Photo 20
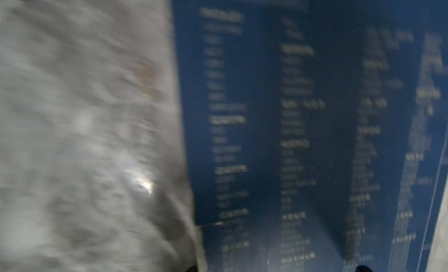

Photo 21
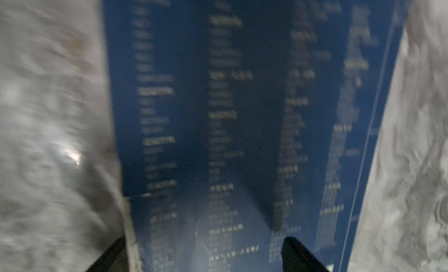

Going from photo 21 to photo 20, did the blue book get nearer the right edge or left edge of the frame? Right edge.
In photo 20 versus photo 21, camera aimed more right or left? Left.
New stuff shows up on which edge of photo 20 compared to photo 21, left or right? Left.
